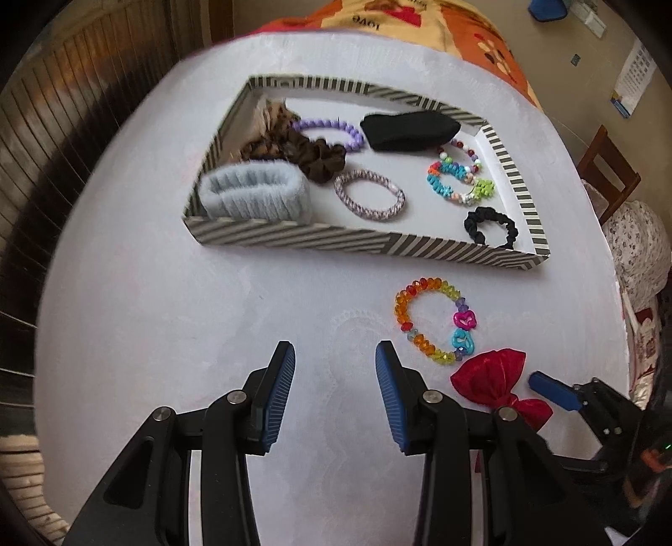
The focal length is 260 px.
(1) between the black pouch at (x=410, y=130) and the surface at (x=531, y=130) which is further from camera
Solution: The surface at (x=531, y=130).
(2) Between the black pouch at (x=410, y=130) and the black scrunchie at (x=489, y=227), how far is it?
Solution: About 13.5 cm.
(3) how much behind the surface at (x=177, y=254) is the black scrunchie at (x=489, y=227)
Solution: About 5.8 cm.
(4) Of the two, the tray at (x=336, y=242) and the surface at (x=396, y=82), which one is farther back?
Solution: The surface at (x=396, y=82).
(5) If I'm looking through this camera, how far away is the surface at (x=131, y=282)?
Solution: About 16.5 cm.
